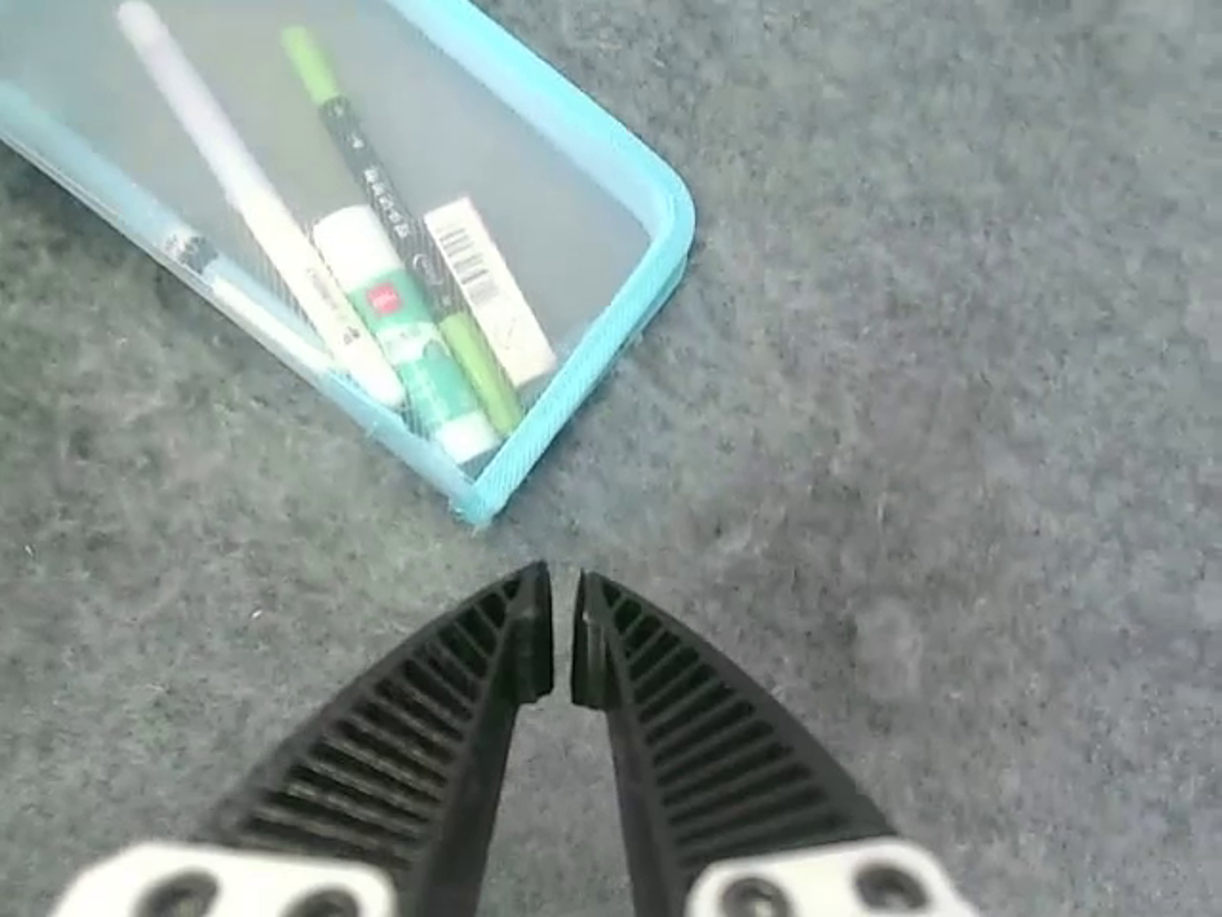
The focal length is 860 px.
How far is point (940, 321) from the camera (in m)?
0.312
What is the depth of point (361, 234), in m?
0.270
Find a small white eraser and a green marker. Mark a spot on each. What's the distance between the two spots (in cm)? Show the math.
Small white eraser: pixel (487, 287), depth ≈ 27.6 cm
Green marker: pixel (361, 163), depth ≈ 27.3 cm
Difference across the image ≈ 5.5 cm
Depth difference = 27.6 - 27.3 = 0.3 cm
Distance = sqrt(difference across the image^2 + depth difference^2) = sqrt(5.5^2 + 0.3^2) = 5.5 cm
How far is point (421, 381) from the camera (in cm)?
26.7
